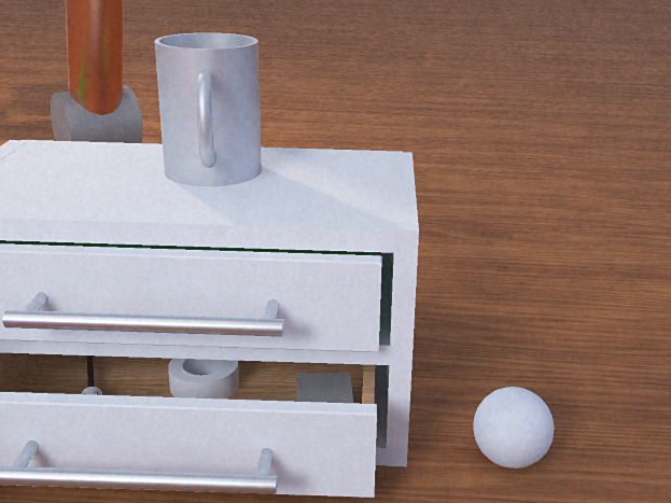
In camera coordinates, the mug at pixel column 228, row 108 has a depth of 0.580 meters.
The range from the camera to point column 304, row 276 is 0.527 meters.
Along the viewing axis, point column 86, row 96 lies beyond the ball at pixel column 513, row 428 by 0.435 meters.
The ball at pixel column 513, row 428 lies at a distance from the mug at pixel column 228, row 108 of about 0.294 meters.
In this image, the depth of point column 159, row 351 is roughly 0.569 meters.
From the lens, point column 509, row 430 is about 0.563 meters away.
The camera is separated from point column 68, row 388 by 0.654 meters.
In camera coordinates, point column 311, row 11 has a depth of 2.876 meters.
